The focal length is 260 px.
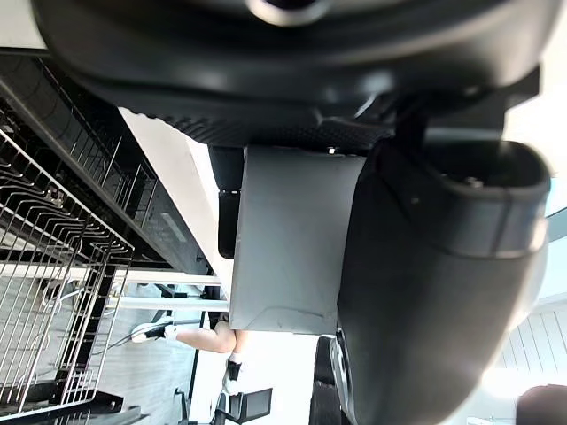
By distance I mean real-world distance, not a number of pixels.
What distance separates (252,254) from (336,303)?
31mm

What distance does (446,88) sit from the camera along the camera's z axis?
0.145 feet

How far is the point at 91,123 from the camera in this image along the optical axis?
27.7 cm

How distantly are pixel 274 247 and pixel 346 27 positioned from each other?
0.198ft

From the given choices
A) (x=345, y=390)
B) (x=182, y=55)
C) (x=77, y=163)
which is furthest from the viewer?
(x=77, y=163)

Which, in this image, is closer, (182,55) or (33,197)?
(182,55)

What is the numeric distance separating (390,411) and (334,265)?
3.9 cm

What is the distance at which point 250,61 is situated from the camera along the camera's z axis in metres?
0.040

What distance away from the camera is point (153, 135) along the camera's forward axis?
8.44 inches

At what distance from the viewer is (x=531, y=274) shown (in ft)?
0.148

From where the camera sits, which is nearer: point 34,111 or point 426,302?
point 426,302

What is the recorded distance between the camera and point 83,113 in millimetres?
265

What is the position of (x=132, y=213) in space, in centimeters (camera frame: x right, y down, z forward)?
(-26.2, -1.7, 41.5)

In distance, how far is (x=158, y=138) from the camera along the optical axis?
21.7 centimetres

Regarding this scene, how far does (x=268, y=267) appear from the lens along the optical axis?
0.084 metres

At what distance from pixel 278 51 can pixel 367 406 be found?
0.079m

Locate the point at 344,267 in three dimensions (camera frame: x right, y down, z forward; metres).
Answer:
(0.013, 0.012, 0.071)

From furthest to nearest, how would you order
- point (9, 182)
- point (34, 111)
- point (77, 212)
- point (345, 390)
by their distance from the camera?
point (77, 212), point (9, 182), point (34, 111), point (345, 390)

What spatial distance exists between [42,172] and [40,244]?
0.243 meters

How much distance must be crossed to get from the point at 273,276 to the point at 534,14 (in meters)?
0.079

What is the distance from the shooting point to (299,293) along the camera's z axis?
3.34 inches

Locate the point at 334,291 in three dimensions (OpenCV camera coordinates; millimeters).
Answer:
(12, 21, 84)

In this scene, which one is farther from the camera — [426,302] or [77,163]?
[77,163]
